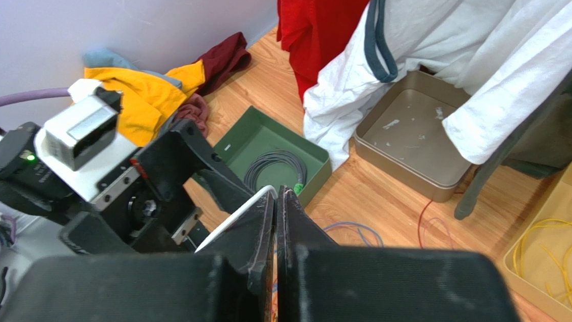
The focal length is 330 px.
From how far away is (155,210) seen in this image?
273 mm

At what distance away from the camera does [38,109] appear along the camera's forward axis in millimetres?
631

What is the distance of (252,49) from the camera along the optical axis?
821mm

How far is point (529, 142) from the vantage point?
44.8cm

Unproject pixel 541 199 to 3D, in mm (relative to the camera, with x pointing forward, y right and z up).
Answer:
(493, 375, -56)

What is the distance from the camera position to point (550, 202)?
1.658ft

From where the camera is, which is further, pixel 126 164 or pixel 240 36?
pixel 240 36

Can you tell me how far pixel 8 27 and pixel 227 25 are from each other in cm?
44.4

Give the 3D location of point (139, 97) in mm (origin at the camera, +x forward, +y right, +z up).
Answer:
(619, -284, 123)

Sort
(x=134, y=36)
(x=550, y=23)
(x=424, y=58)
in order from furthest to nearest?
1. (x=134, y=36)
2. (x=424, y=58)
3. (x=550, y=23)

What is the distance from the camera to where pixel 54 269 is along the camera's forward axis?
33 millimetres

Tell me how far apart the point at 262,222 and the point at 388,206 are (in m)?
0.50

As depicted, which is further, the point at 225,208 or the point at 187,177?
the point at 225,208

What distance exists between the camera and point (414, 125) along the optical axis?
618 mm

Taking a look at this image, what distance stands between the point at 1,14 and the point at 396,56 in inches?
25.53

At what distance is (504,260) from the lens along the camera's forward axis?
435 mm

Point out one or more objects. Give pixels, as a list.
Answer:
- white cable (237, 216)

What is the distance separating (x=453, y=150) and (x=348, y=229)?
0.750 feet
